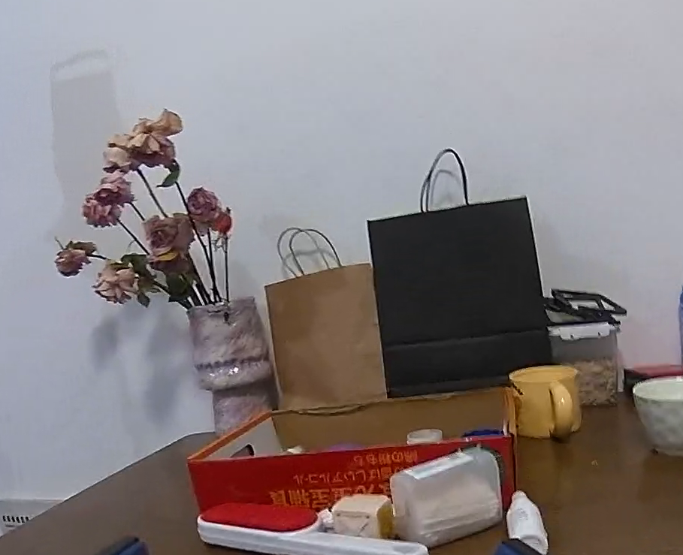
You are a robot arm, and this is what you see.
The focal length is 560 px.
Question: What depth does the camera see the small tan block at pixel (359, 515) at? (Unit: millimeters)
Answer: Approximately 419 millimeters.

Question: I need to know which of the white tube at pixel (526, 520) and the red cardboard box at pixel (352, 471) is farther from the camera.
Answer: The red cardboard box.

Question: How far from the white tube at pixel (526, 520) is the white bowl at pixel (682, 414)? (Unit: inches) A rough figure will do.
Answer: Approximately 10 inches.

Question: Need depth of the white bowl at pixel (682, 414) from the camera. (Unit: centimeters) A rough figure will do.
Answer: Approximately 49 centimeters.

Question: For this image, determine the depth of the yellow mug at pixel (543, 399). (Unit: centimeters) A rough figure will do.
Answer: Approximately 66 centimeters.

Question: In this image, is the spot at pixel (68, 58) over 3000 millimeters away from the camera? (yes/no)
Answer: No.

